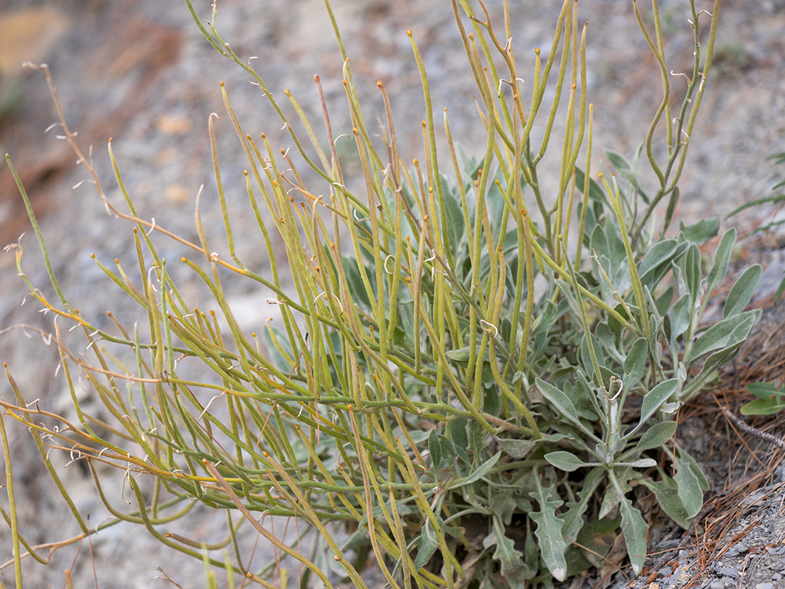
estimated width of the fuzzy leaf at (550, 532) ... 0.016 metres
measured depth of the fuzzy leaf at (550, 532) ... 0.614 metres
